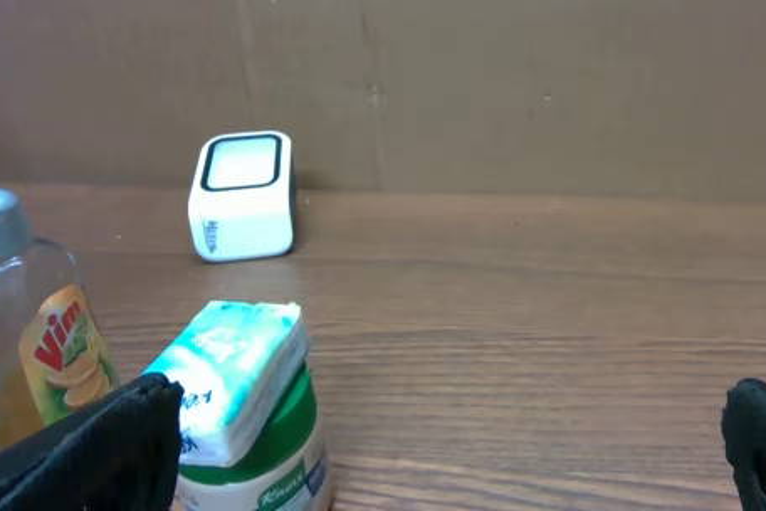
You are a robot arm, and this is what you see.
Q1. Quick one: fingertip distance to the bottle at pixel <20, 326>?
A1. 26.2 centimetres.

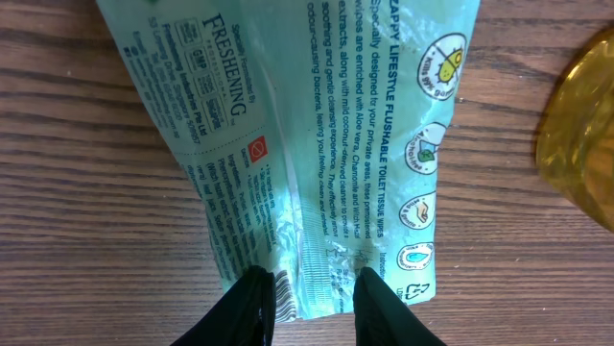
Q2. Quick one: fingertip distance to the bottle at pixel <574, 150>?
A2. 9.5 centimetres.

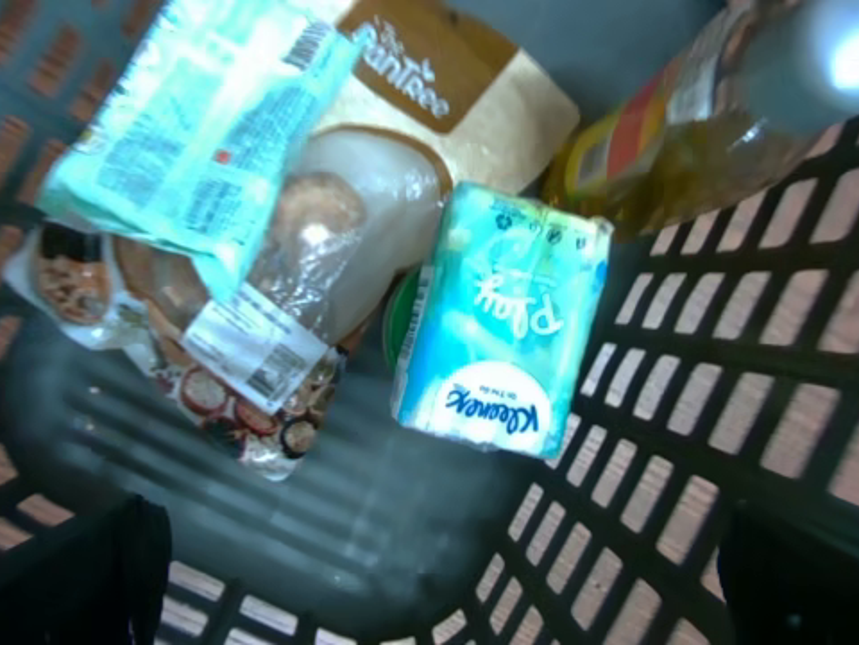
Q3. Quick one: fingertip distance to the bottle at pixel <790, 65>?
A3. 12.9 centimetres.

